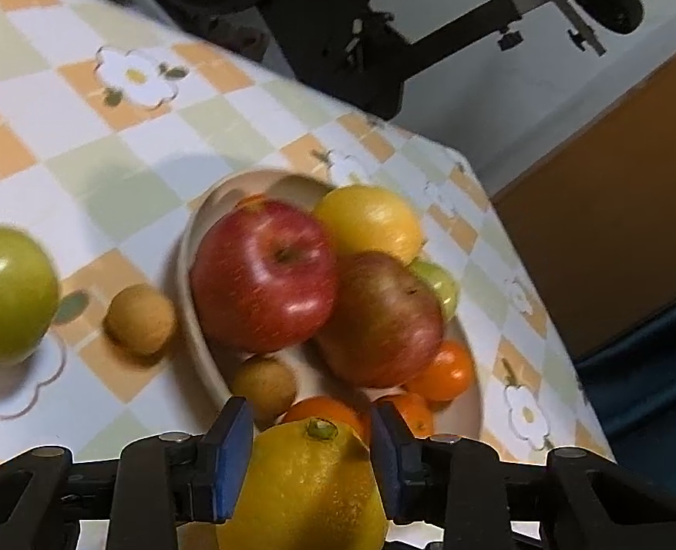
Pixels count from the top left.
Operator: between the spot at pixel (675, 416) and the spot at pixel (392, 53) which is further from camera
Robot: It's the spot at pixel (392, 53).
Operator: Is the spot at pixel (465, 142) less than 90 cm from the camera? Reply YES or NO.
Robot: NO.
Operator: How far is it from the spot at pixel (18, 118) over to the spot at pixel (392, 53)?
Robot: Approximately 100.0 cm.
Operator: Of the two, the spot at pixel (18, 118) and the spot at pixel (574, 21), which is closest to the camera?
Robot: The spot at pixel (18, 118) is nearer the lens.
